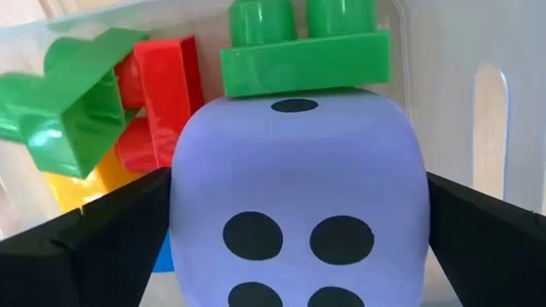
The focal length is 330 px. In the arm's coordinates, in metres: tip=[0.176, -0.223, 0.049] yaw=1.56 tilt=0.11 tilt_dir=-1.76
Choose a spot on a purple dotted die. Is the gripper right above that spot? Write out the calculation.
Purple dotted die: pixel (299, 196)
Going straight down, the gripper lands at: (296, 182)
Offset right in the image ≈ 0.001 m
Offset up in the image ≈ 0.008 m (measured in the arm's xy plane; from this camera angle, the point appears below the landing spot)
Image right, in the arm's axes = (cos(yaw), sin(yaw)) = (cos(1.56), sin(1.56)) = (0.011, 1.000)
Image up, in the arm's axes = (-sin(yaw), cos(yaw)) = (-1.000, 0.011)
Move = offset right × image right + offset up × image up = 0.001 × (0.011, 1.000) + 0.008 × (-1.000, 0.011) = (-0.008, 0.001) m
New position = tip + move = (0.176, -0.223) + (-0.008, 0.001) = (0.168, -0.222) m
Distance to move = √((-0.008)² + 0.001²) = 0.008 m
Lined up (within 0.02 m)? 0.008 < 0.02, so yes
